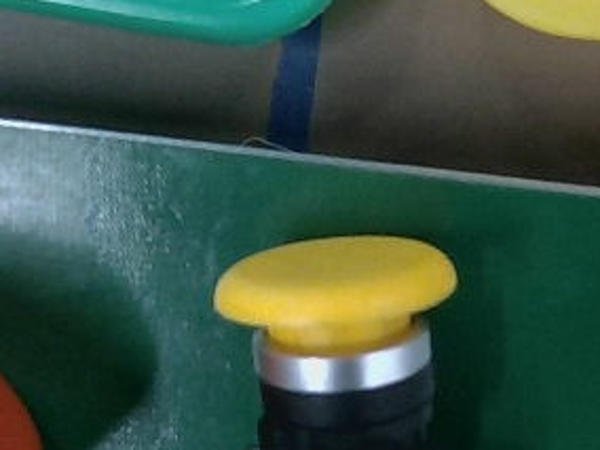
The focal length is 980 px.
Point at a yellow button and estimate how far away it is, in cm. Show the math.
Position in the image: (334, 294)
Edge pixels: (216, 295), (446, 295)
Apparent size = 446 − 216 = 230 px
Physical size ≈ 3.7 cm
Depth = focal length × physical size / apparent size = 980 × 3.7 / 230 = 15.8 cm
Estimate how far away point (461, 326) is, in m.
0.18
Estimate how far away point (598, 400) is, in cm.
17.7
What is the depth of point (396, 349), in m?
0.15
